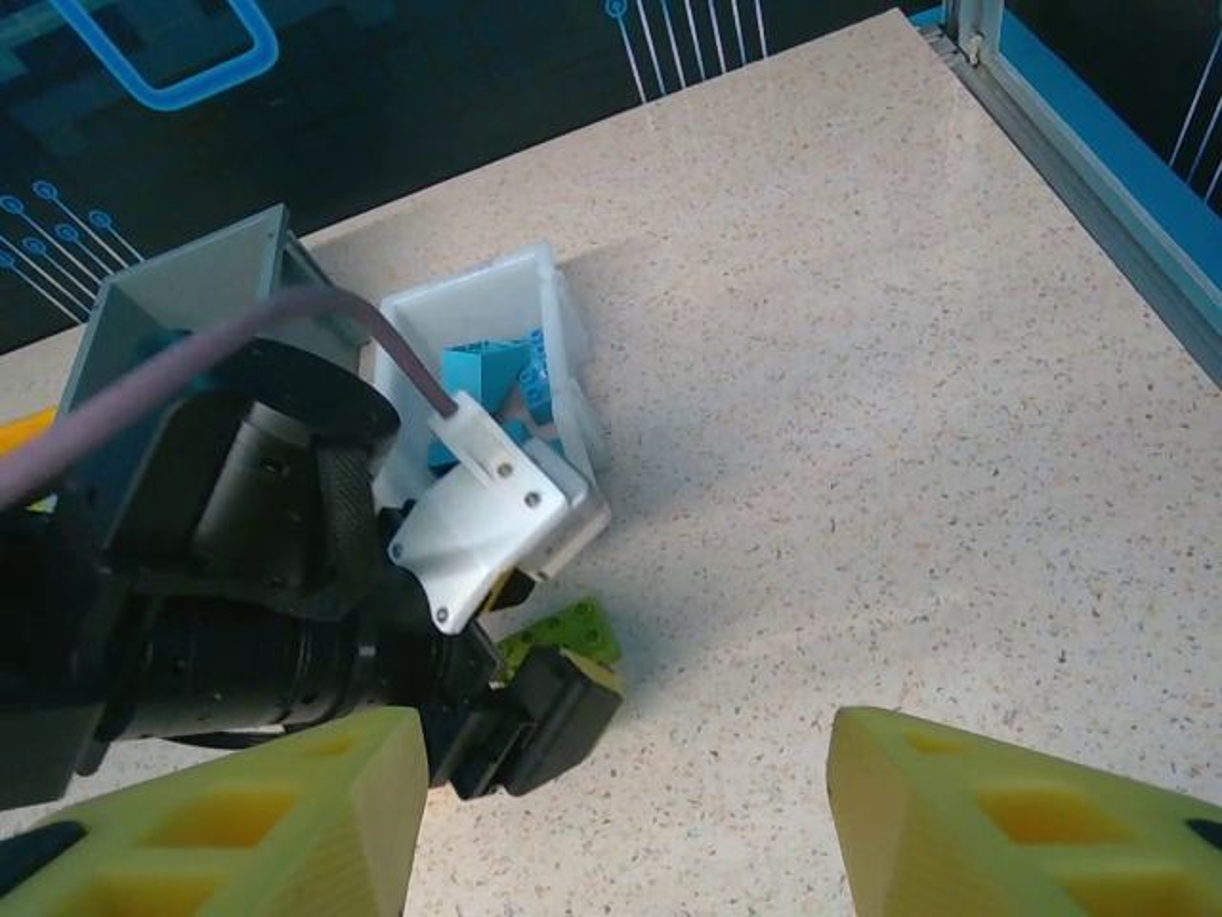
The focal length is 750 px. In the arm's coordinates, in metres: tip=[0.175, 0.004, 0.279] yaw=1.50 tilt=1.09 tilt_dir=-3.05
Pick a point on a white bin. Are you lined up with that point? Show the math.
White bin: at (480, 287)
Spot straight below the gripper: (816, 907)
Offset right in the image ≈ -0.153 m
Offset up in the image ≈ 0.344 m
Image right, in the arm's axes = (cos(yaw), sin(yaw)) = (cos(1.50), sin(1.50)) = (0.071, 0.997)
Image up, in the arm's axes = (-sin(yaw), cos(yaw)) = (-0.997, 0.071)
Move = offset right * image right + offset up * image up = -0.153 * (0.071, 0.997) + 0.344 * (-0.997, 0.071) = (-0.354, -0.128) m
Target = tip + move = (0.175, 0.004) + (-0.354, -0.128) = (-0.179, -0.124) m
Distance to move = sqrt((-0.354)^2 + (-0.128)^2) = 0.376 m
Lined up (within 0.02 m)? 0.376 >= 0.02, so no
